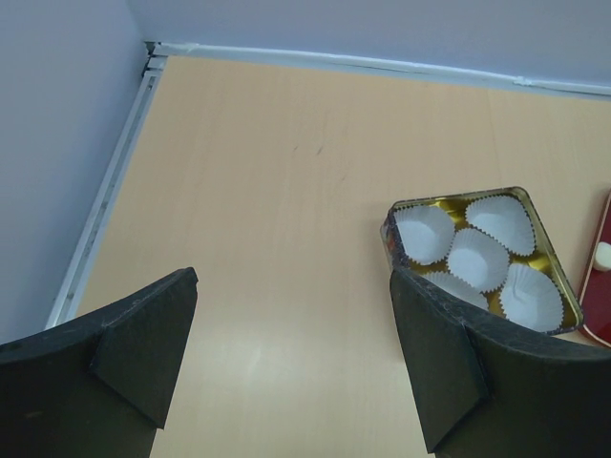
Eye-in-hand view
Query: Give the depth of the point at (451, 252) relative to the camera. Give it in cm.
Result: roughly 42.7 cm
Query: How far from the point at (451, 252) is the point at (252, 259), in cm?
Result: roughly 23.0 cm
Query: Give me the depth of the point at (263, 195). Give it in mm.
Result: roughly 478 mm
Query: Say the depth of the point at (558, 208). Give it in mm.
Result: roughly 490 mm
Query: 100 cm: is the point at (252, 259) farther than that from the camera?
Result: no
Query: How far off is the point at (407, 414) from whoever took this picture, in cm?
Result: roughly 37.7 cm
